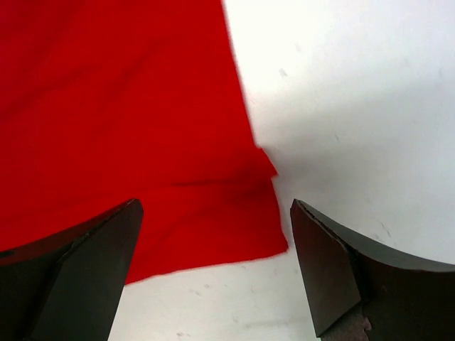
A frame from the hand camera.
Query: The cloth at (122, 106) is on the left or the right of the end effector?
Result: left
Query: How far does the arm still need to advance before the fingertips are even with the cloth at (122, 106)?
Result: ~0.130 m
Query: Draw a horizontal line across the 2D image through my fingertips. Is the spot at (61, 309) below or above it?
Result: below
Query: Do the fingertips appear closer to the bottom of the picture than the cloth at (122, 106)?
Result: yes
